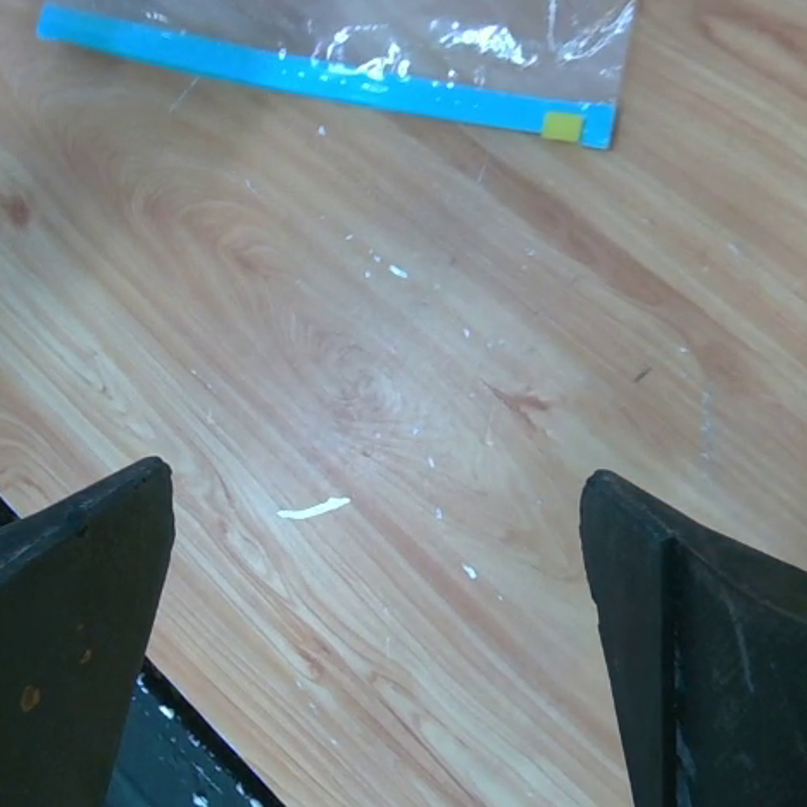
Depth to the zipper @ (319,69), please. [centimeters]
31.5
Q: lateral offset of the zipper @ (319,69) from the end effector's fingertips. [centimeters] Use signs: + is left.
3.1
